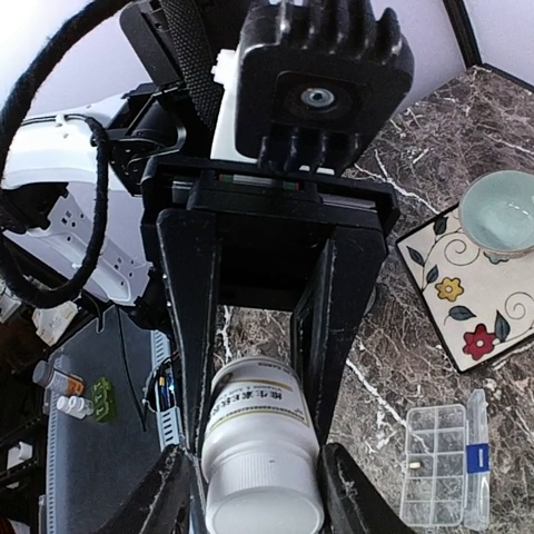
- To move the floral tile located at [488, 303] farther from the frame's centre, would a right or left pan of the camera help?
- Left.
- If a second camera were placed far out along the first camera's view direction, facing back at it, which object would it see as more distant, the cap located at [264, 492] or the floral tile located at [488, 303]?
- The cap.
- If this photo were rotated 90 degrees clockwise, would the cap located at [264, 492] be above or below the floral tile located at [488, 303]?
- Above.
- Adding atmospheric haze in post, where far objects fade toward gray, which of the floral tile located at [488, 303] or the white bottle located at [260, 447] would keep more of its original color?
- The white bottle.
